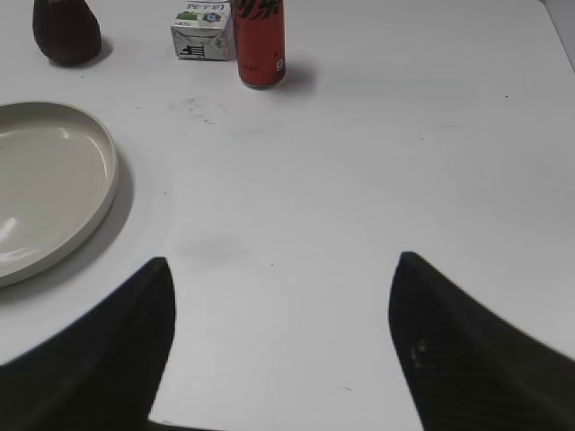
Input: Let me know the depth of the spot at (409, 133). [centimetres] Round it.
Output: It's roughly 46 cm from the lens.
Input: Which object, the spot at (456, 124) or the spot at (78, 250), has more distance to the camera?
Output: It would be the spot at (456, 124).
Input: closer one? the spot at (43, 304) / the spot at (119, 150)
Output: Should be the spot at (43, 304).
